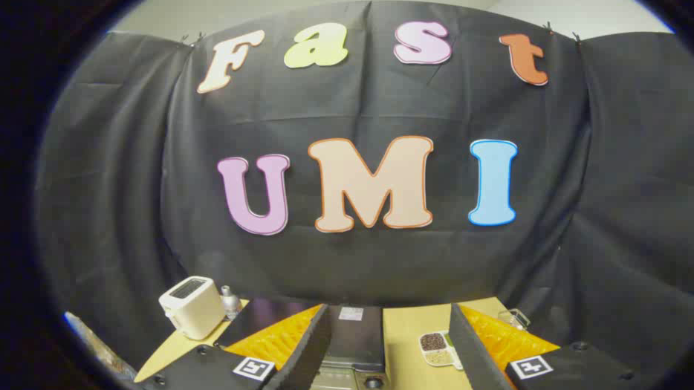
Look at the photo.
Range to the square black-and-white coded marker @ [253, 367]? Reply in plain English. Around 6.3cm.
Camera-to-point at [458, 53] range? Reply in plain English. Depth: 62.2cm.
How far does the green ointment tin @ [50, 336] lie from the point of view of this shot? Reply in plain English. I'd need a view that shows the green ointment tin, and this one doesn't.
